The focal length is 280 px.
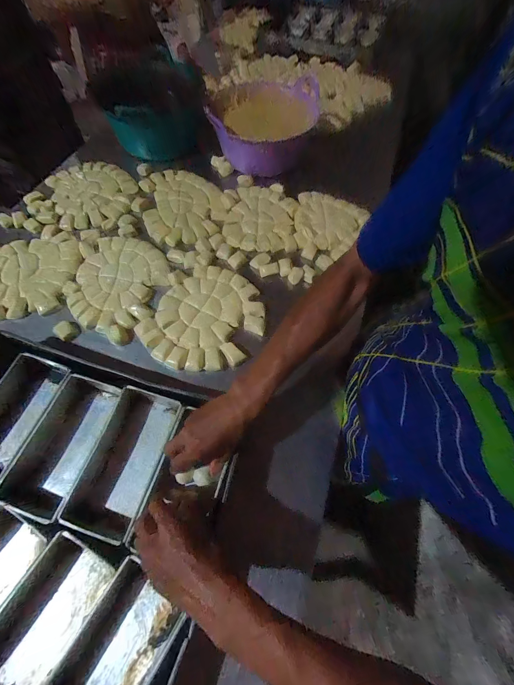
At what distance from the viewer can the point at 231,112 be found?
800 mm

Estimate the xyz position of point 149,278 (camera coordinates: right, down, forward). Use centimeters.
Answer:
(-23.2, -13.6, 59.5)

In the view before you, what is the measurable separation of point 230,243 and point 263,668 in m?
0.673

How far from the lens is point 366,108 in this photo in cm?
101.1

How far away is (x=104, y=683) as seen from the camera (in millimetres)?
318

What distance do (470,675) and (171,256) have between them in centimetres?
106.0

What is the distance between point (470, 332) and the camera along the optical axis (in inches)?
8.86

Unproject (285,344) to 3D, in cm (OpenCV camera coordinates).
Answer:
(3.9, 0.3, 38.5)

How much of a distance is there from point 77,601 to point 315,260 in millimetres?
715

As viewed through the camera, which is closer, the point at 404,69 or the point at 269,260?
the point at 269,260

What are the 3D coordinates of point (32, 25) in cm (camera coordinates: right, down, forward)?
(-75.2, -105.6, 94.8)

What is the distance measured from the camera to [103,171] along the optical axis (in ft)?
2.381

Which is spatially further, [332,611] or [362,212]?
[332,611]

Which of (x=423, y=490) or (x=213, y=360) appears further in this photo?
(x=213, y=360)

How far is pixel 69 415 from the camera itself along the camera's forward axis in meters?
0.474

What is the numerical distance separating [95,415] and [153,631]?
310 millimetres

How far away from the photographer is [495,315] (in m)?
0.203

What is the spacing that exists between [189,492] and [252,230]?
57.3 centimetres

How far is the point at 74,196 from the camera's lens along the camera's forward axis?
0.690m

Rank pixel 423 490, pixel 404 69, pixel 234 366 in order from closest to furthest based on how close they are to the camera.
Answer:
pixel 423 490
pixel 234 366
pixel 404 69

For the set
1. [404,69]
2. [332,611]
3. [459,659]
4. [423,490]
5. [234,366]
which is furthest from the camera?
[404,69]

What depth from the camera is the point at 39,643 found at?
33.2 cm

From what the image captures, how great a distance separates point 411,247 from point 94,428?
54.5 centimetres
